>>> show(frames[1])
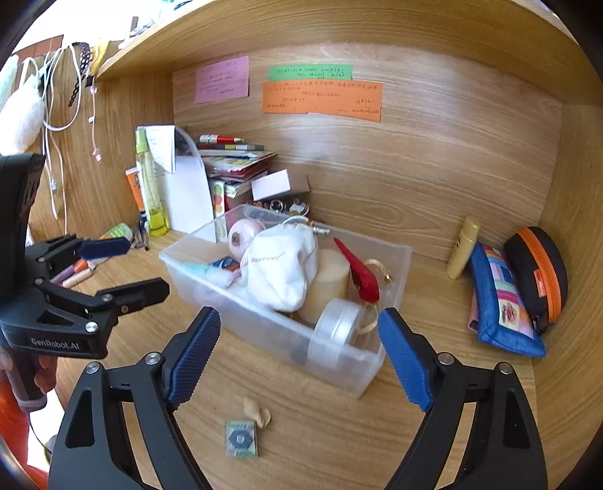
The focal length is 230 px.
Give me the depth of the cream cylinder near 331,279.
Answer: 0.224m.
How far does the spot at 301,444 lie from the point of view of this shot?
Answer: 0.147m.
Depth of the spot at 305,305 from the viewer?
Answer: 0.244m.
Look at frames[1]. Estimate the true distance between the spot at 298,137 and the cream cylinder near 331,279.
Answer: 0.270m.
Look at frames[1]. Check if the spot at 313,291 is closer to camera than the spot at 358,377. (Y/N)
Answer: N.
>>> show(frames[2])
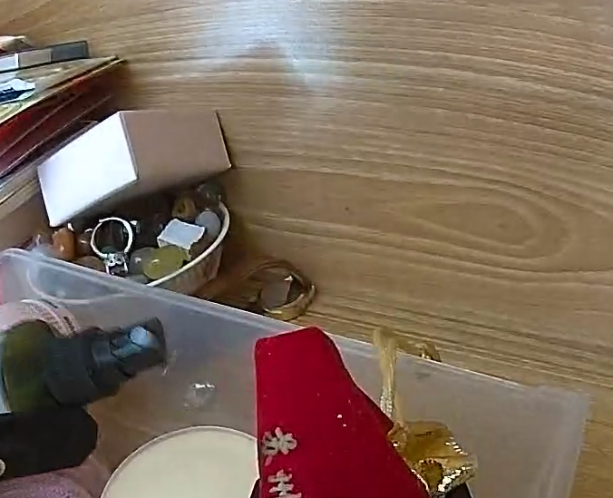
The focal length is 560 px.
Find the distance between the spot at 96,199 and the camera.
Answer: 0.252m.
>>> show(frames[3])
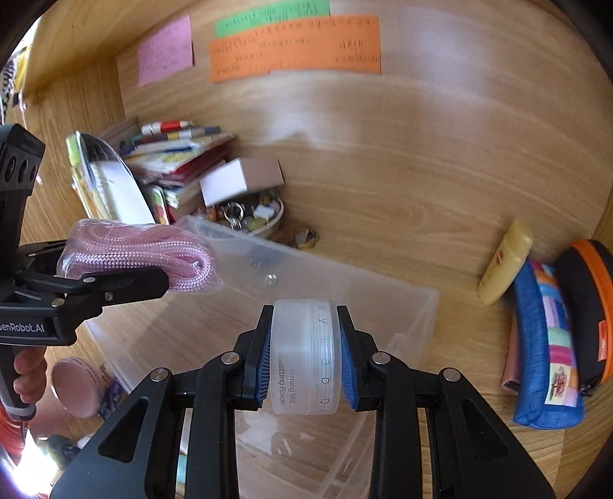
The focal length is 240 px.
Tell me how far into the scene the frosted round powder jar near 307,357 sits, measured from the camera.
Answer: 0.094m.
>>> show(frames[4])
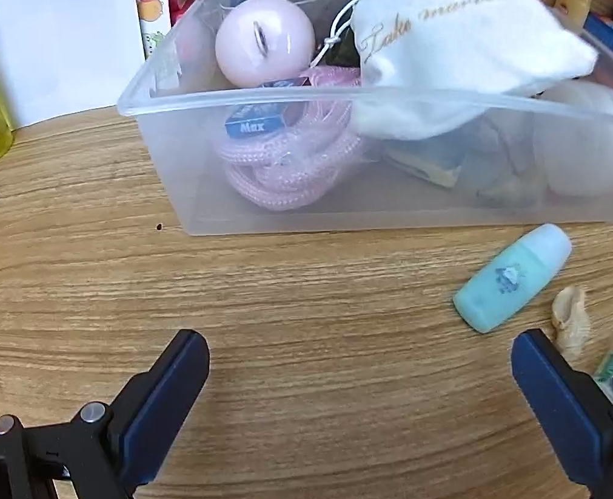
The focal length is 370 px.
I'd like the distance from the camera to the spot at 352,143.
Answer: 0.124m.
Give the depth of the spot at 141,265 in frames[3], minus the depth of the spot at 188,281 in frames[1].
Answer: -0.123m.
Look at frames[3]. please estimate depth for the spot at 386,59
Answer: 0.155m.
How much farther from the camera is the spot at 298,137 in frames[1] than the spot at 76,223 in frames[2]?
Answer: 0.101m.
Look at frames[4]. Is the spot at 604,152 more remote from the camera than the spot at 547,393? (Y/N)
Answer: Y.
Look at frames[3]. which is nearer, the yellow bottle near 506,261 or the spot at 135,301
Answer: The spot at 135,301.
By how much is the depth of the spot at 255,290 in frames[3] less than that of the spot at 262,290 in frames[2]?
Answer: 0.054m.
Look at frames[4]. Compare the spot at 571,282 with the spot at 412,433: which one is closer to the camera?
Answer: The spot at 412,433.
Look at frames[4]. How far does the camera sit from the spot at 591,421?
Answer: 0.056m.
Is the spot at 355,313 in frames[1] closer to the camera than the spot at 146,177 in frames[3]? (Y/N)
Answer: Y.
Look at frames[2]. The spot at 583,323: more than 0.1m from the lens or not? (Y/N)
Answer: Y.
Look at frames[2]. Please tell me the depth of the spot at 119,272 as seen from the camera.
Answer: 0.253m.
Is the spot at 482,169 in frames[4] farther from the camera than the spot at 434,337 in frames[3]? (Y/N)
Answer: N.
